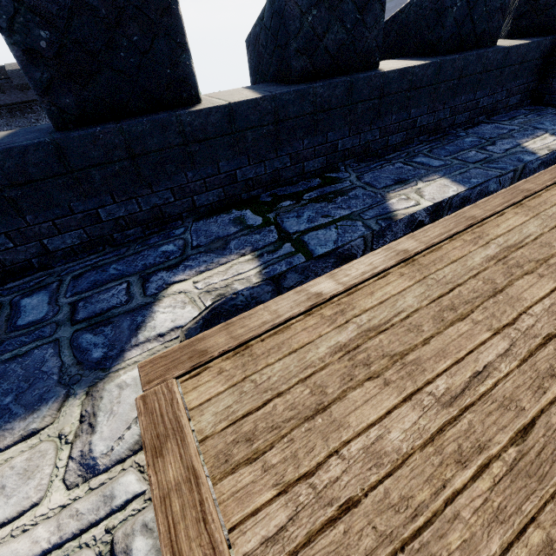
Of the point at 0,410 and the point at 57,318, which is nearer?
the point at 0,410

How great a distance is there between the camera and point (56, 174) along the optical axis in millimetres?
2398

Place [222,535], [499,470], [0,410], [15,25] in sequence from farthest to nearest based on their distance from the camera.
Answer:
[15,25] → [0,410] → [499,470] → [222,535]

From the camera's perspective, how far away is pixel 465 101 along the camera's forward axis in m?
4.46

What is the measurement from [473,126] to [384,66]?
2134 mm

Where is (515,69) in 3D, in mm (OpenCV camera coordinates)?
(3966, -3488, 4641)

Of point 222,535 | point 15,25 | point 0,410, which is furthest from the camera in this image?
point 15,25

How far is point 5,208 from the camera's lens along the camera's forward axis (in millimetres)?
2352

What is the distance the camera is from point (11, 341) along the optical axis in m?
2.00

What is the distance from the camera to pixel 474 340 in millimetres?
1656

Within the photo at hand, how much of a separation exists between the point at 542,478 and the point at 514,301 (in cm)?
108

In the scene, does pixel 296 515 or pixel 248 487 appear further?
pixel 248 487

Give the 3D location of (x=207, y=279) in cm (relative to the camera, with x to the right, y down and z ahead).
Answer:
(-59, 1, 232)

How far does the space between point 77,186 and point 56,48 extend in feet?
3.40

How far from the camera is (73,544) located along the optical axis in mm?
1128

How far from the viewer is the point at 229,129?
115 inches

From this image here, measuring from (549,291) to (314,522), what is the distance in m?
2.08

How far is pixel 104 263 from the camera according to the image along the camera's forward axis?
2652 millimetres

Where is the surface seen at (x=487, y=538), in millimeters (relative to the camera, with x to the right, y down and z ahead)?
(777, 963, 1029)

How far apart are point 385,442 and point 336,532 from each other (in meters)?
0.41

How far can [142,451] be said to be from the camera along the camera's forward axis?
4.48 ft

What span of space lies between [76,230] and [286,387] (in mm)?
2555

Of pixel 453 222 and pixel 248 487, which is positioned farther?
pixel 453 222
